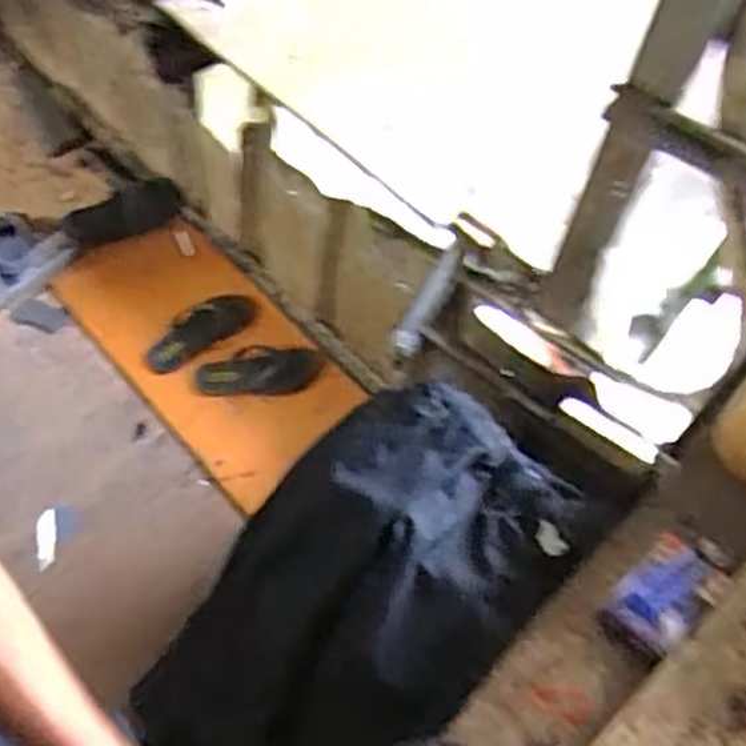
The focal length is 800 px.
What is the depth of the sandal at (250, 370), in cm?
169.6
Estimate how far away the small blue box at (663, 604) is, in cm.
60.6
